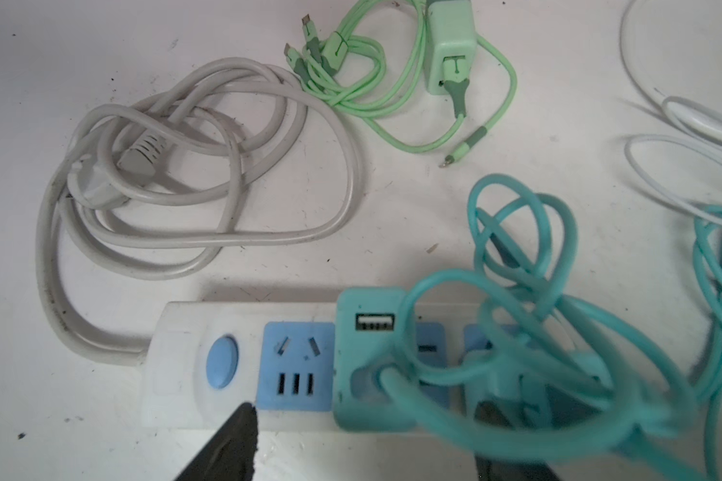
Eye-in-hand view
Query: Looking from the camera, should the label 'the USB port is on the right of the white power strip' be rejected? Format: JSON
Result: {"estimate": "no"}
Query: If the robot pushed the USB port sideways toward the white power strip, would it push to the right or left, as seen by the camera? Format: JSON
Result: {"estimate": "left"}
